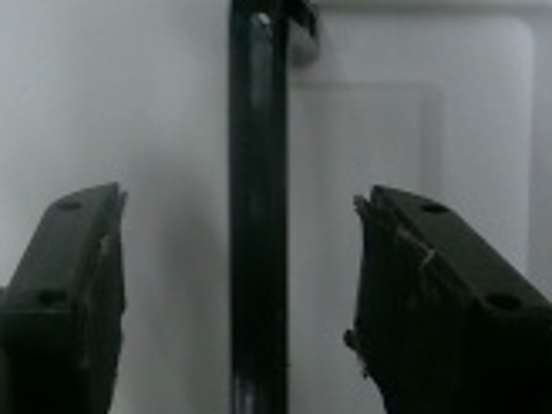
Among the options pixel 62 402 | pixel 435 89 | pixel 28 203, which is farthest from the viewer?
pixel 435 89

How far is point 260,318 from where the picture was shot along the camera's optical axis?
87 millimetres

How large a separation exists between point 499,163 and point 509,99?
0.61 inches

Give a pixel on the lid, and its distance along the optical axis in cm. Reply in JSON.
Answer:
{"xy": [267, 116], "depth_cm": 8.6}

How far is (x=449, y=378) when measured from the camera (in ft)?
0.265

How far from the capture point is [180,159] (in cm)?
16.3

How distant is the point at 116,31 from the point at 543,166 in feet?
0.354

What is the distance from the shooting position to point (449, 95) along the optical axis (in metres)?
0.180

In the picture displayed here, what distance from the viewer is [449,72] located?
18.0cm

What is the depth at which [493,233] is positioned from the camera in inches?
7.34

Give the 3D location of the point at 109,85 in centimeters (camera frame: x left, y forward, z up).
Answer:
(3.7, 15.7, 2.7)

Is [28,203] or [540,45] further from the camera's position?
[540,45]

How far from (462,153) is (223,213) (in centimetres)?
6.0

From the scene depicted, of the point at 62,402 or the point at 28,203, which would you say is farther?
the point at 28,203

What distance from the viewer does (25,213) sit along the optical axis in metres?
0.154

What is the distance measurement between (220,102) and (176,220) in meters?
0.028

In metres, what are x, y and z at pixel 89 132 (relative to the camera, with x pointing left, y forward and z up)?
(0.041, 0.157, 0.016)

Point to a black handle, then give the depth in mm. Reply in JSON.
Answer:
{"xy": [260, 301], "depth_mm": 87}

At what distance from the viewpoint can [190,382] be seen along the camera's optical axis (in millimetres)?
167
